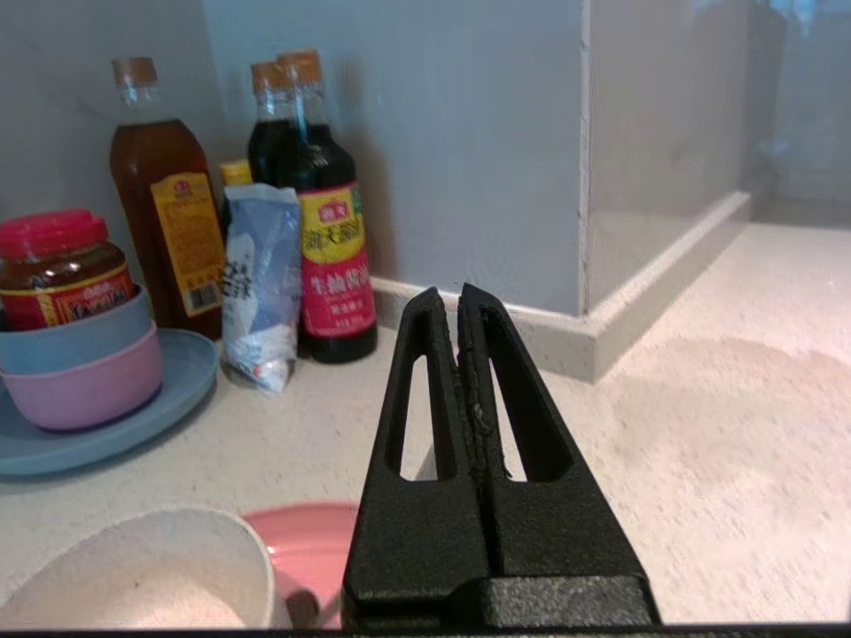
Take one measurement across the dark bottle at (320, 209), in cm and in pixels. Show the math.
Actual span ≈ 25.1 cm
Edges: (291, 52), (348, 360)
Apparent span = sqrt((348 - 291)^2 + (360 - 52)^2) = 313 px
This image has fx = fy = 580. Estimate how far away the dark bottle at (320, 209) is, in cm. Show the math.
Distance from the camera = focal length * actual span / apparent span = 580 * 25.1 / 313 = 46.5 cm
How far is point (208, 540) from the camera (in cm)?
26.2
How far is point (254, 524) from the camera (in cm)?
30.0
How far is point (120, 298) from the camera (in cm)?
43.2
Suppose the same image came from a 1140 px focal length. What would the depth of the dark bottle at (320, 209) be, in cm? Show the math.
Distance from the camera = focal length * actual span / apparent span = 1140 * 25.1 / 313 = 91.4 cm
